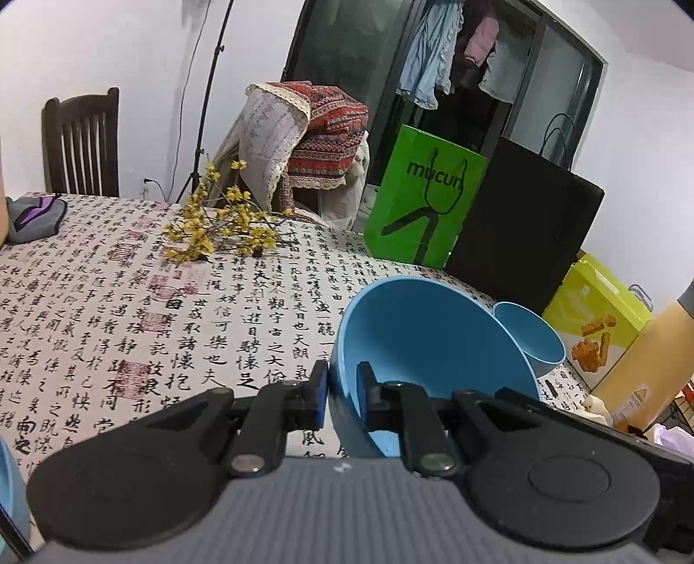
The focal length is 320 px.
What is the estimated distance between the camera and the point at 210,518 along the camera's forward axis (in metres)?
0.042

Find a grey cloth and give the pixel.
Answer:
[34,213]

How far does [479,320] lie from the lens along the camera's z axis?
8.78 inches

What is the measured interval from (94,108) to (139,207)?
22.31 inches

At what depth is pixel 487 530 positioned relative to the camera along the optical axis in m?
0.039

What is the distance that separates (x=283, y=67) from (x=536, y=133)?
1.958 m

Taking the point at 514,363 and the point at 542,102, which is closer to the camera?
the point at 514,363

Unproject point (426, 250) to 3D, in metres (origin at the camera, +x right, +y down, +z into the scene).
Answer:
(0.179, -0.085, 0.693)

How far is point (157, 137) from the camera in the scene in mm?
1386

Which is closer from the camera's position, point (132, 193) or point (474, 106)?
point (132, 193)

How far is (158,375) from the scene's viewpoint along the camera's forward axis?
0.997 ft

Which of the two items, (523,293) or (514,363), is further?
(523,293)

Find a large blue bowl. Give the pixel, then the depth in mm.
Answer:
(429, 347), 234 mm

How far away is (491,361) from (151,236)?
0.566 meters

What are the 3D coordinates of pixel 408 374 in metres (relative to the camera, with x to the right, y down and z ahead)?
(0.048, 0.064, 0.236)

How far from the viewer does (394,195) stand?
61.2 centimetres

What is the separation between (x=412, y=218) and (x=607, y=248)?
2.565 meters

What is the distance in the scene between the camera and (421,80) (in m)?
2.183

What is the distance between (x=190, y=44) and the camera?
4.153 ft
